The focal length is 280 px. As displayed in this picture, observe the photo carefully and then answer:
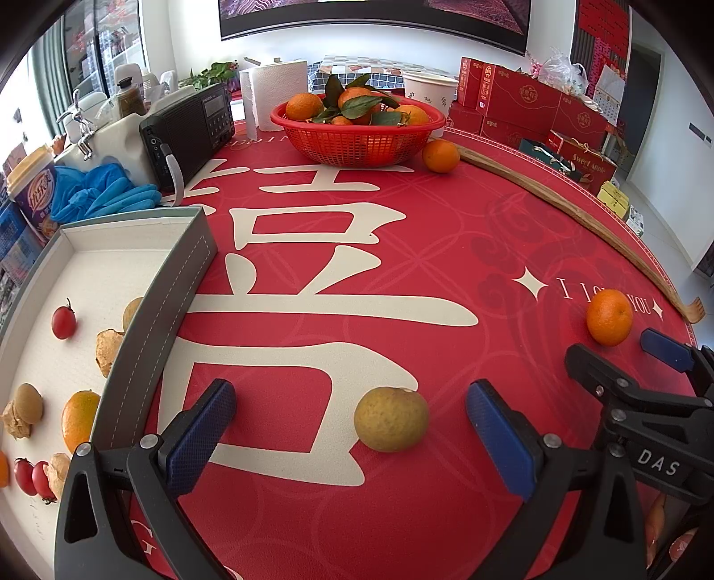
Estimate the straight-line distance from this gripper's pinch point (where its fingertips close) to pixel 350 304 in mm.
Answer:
36

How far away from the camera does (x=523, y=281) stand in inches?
5.85

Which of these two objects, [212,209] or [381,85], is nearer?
[212,209]

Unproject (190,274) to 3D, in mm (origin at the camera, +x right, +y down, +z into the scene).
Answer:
(-88, -17, 133)

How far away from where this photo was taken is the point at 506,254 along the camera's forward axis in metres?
0.162

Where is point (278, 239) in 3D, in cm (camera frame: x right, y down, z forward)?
(-4.6, -4.1, 16.7)

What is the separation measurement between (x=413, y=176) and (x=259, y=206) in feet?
0.434

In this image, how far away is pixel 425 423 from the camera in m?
0.087

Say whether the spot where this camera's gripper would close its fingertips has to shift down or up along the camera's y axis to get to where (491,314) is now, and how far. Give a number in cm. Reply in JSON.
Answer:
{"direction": "up", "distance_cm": 3.0}

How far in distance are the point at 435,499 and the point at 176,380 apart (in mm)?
127

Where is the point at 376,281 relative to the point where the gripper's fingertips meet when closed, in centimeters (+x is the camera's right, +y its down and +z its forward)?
(1.5, -4.7, 1.6)

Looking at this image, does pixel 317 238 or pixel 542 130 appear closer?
pixel 317 238

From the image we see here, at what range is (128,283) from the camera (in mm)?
143

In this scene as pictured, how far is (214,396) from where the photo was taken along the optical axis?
90 millimetres

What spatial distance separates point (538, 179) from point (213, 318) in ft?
1.165

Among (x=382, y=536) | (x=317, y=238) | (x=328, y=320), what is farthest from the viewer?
(x=317, y=238)

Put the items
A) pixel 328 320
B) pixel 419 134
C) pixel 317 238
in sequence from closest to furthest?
pixel 328 320
pixel 317 238
pixel 419 134

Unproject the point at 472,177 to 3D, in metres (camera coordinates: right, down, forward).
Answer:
(0.118, -0.122, 0.225)

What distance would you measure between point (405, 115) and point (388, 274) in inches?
5.68

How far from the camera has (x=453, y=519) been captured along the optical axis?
3.05 inches

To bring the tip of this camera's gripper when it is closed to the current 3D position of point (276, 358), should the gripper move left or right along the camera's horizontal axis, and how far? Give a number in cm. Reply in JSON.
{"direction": "left", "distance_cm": 3.3}

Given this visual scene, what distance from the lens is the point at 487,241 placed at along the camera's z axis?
170mm

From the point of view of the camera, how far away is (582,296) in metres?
0.142

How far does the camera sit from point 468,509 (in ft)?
0.260

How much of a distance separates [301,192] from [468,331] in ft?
0.520

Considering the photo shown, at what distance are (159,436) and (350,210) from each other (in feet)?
0.569

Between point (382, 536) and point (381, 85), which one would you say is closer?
point (382, 536)
